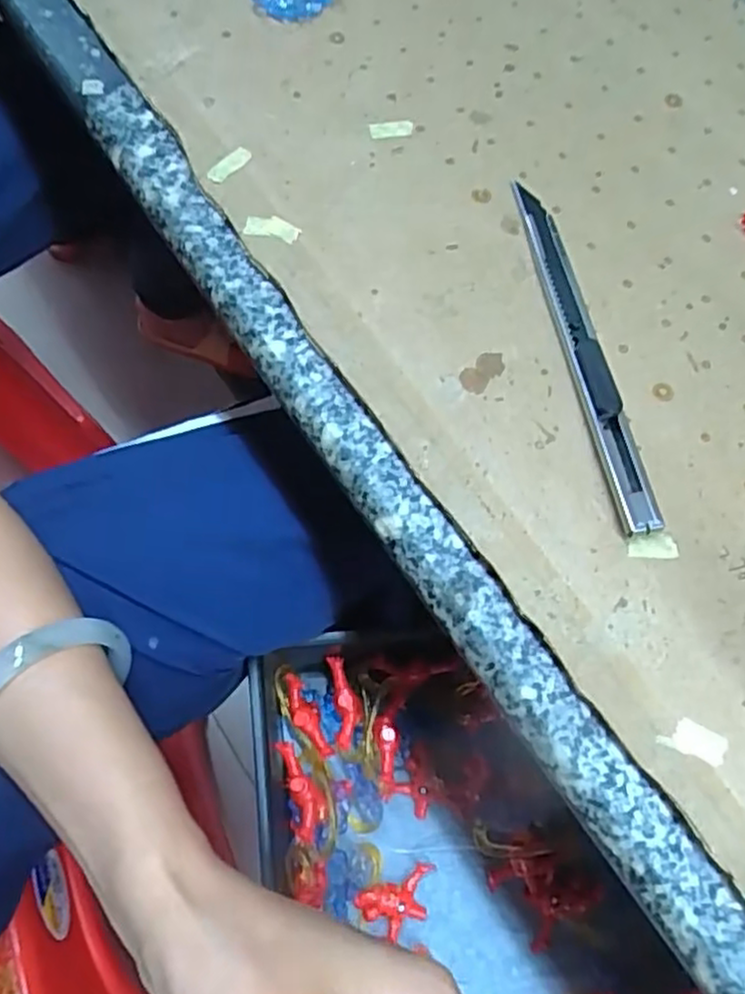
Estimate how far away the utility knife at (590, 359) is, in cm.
22.9
